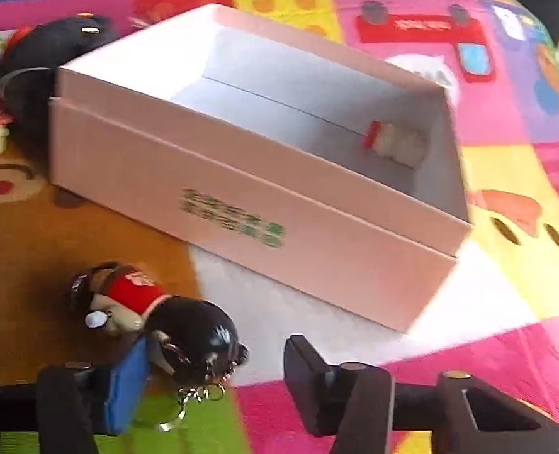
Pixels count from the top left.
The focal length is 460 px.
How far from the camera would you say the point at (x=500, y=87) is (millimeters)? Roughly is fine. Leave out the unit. 464
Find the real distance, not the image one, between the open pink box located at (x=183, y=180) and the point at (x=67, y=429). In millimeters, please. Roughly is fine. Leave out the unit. 151
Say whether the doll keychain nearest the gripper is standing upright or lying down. Lying down
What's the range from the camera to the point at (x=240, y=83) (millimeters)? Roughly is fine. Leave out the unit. 377
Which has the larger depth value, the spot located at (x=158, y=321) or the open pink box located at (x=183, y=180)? open pink box
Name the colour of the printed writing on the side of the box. The printed writing is green.
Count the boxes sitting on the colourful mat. One box
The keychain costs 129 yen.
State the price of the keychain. 129 yen
